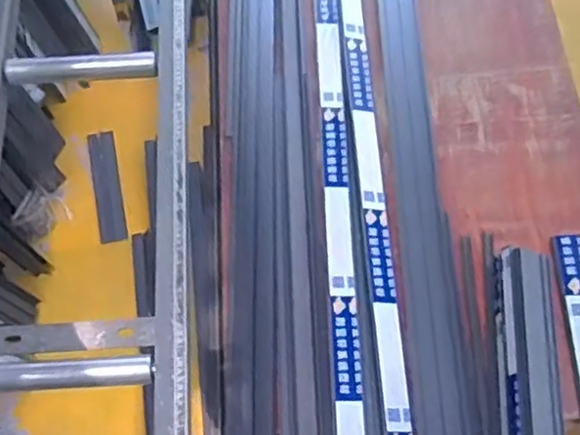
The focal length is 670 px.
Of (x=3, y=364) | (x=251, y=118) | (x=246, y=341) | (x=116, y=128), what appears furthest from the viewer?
(x=116, y=128)

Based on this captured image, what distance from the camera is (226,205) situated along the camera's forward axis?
1.66 metres

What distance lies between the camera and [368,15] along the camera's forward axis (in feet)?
6.28

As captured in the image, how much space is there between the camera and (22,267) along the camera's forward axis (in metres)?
1.67

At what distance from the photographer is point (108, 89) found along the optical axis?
205.6cm

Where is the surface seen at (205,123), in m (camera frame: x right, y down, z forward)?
(-0.241, -0.256, 1.944)

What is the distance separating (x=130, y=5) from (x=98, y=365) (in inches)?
61.54

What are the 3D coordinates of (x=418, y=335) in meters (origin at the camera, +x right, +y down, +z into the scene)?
(0.276, 0.257, 1.424)

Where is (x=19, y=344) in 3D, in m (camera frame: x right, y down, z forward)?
(-0.360, 0.170, 0.861)

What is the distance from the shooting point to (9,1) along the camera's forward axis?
1121 millimetres

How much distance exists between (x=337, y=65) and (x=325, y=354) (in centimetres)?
81.4

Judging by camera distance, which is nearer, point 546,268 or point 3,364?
point 3,364

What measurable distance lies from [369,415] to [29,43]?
4.394 ft

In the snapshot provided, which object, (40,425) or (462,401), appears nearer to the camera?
(462,401)

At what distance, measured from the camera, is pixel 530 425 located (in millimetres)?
1261

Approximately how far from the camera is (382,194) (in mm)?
1612

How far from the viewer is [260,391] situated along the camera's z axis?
4.500ft

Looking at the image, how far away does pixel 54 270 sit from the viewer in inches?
67.68

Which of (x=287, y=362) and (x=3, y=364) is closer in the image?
(x=3, y=364)

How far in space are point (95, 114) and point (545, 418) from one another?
1493 mm

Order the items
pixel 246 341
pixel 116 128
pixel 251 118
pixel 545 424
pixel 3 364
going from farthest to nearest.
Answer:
pixel 116 128 → pixel 251 118 → pixel 246 341 → pixel 545 424 → pixel 3 364

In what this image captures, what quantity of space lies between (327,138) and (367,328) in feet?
1.69

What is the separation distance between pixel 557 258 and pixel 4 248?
1332mm
